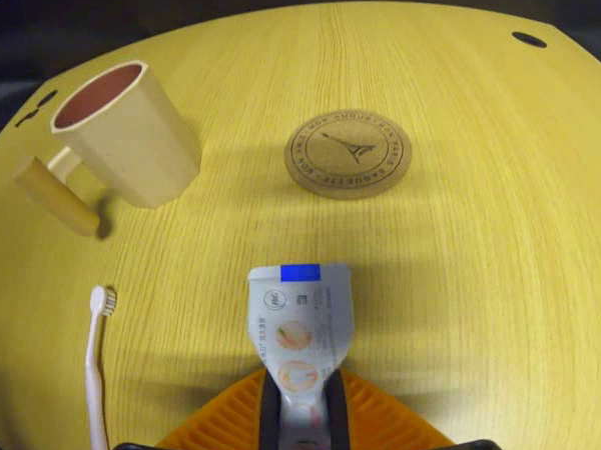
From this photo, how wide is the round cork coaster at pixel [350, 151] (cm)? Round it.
8 cm.
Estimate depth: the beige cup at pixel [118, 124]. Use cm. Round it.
16 cm.
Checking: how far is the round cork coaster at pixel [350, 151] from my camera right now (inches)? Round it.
8 in.
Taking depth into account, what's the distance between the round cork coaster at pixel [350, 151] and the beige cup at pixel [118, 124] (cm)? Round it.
15 cm.
